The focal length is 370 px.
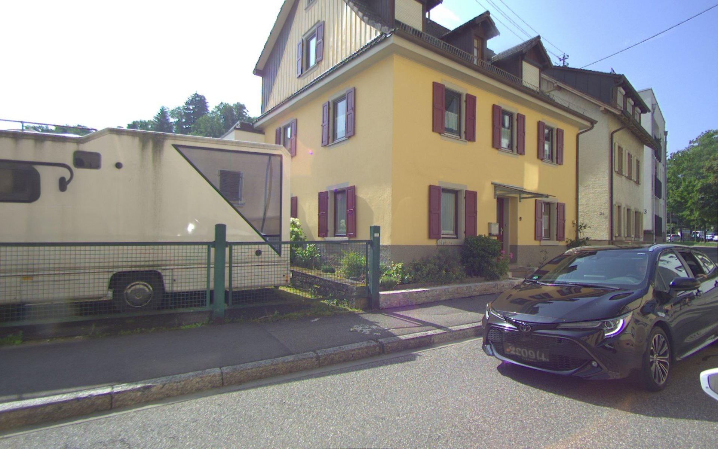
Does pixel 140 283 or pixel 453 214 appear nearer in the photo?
pixel 140 283

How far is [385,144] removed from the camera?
29.8ft

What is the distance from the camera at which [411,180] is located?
940 centimetres

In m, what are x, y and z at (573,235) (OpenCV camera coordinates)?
(8.37, 0.30, 14.59)

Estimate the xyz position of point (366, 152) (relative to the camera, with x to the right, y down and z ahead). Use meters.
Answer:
(0.12, -1.88, 9.67)

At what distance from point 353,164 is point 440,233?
302cm

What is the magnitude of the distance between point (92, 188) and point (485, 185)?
9.77 m

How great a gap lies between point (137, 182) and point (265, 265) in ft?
8.80

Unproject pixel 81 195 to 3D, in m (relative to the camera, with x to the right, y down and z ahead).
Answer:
(-4.62, -0.50, 6.07)

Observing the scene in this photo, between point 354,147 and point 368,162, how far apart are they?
2.60ft

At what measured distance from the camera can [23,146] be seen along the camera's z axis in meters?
5.72

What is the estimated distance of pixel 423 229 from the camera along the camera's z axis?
9.65 meters

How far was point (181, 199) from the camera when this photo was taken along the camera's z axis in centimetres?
674

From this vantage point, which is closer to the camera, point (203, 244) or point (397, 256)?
point (203, 244)

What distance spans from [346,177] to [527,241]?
6818 mm

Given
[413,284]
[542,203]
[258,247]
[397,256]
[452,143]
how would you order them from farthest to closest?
[542,203]
[452,143]
[397,256]
[413,284]
[258,247]

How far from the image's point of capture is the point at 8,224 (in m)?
5.67

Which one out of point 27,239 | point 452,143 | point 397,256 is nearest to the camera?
point 27,239

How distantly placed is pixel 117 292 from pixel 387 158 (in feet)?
20.1

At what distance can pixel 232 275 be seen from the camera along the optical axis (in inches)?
283

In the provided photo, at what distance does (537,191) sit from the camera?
13.2 metres

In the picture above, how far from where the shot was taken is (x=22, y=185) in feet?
19.1

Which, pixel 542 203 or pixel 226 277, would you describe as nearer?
pixel 226 277
